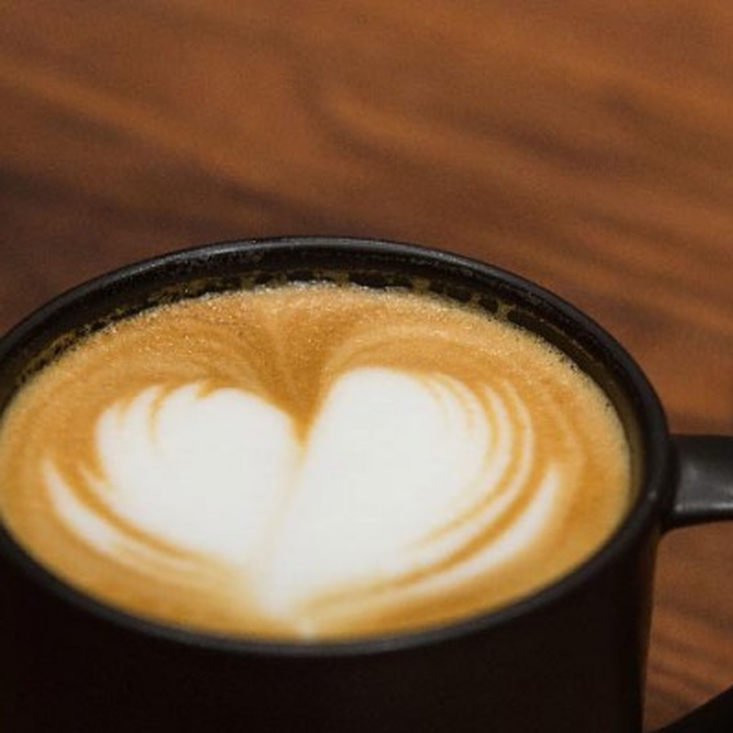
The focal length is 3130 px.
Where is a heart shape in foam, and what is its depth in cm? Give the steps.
Location: (316, 485)
Endpoints: (52, 493), (555, 482)
Apparent span = sqrt((555 - 52)**2 + (493 - 482)**2) = 503 px
Physical span ~ 6.8 cm
Distance from the camera = focal length * physical span / apparent span = 3130 * 6.8 / 503 = 42.3 cm
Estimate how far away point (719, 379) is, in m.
0.58
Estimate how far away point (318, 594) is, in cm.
40.6
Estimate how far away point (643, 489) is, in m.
0.41
